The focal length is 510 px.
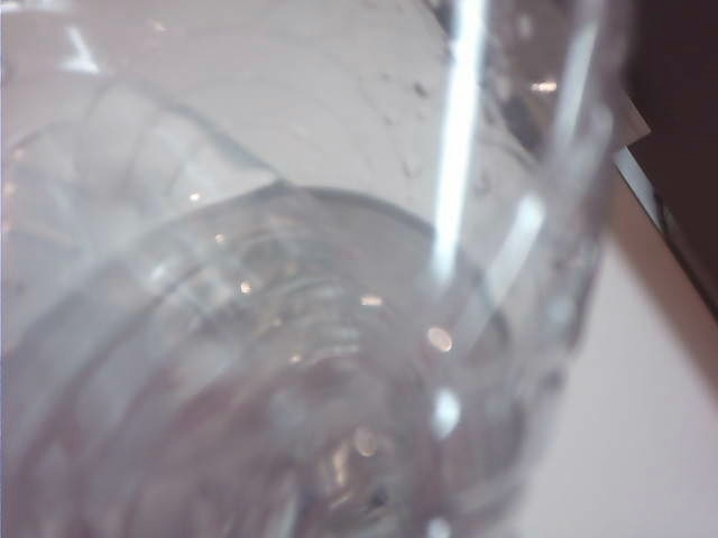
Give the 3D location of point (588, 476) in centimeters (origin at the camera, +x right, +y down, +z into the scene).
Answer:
(12.6, 11.8, 29.0)

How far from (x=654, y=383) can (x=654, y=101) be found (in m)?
0.237

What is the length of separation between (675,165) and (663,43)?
0.105 m

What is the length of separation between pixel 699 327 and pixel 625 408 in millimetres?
195

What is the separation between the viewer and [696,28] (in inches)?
15.46

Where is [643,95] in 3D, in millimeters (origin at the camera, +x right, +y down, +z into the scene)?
(238, -147, 439)

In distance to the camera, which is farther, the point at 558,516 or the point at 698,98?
the point at 698,98

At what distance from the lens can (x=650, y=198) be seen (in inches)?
19.98

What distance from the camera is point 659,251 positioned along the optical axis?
0.485 metres

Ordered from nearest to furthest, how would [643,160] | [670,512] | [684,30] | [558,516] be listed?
1. [558,516]
2. [670,512]
3. [684,30]
4. [643,160]

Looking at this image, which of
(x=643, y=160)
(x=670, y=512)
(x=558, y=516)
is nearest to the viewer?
(x=558, y=516)

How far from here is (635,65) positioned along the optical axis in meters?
0.431

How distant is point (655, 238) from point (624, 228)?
6.2 cm

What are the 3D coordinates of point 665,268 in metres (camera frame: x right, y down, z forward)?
(0.280, 0.001, 0.479)

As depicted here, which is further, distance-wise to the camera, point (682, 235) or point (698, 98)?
point (682, 235)

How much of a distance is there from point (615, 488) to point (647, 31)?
34.9 cm

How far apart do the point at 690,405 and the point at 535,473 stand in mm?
220

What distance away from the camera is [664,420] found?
369 millimetres

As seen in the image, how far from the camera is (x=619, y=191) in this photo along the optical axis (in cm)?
48.2

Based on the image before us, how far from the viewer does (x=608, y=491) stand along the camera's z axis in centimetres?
29.7

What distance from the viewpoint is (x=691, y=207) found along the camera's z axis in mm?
462

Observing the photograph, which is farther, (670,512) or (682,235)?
(682,235)

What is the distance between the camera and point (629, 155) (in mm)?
492
